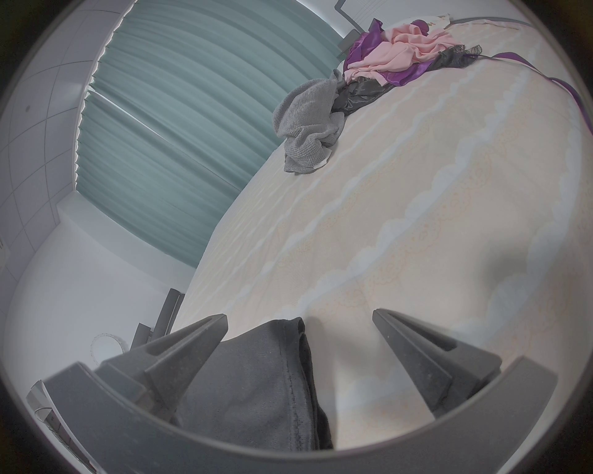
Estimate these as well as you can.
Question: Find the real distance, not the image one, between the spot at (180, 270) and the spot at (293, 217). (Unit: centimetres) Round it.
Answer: That's roughly 264 cm.

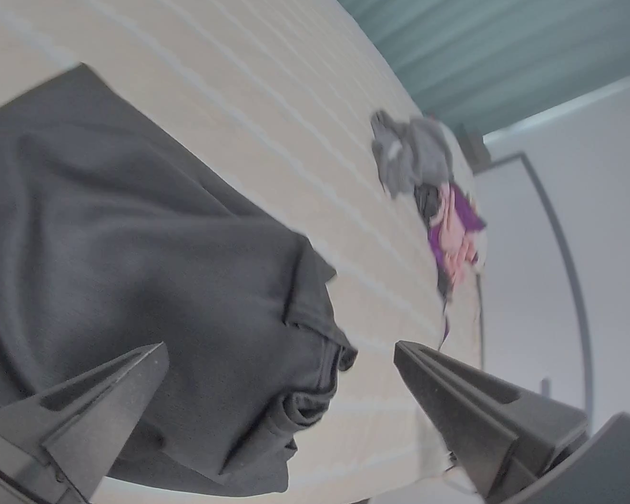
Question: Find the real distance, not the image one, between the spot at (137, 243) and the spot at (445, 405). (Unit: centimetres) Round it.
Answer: That's roughly 15 cm.

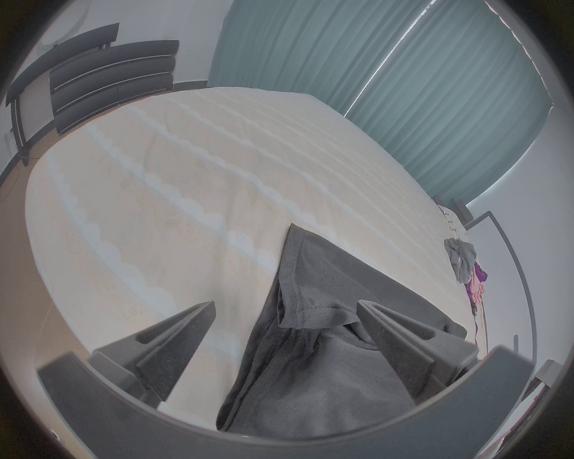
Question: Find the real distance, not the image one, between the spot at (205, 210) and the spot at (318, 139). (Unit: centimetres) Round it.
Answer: That's roughly 36 cm.

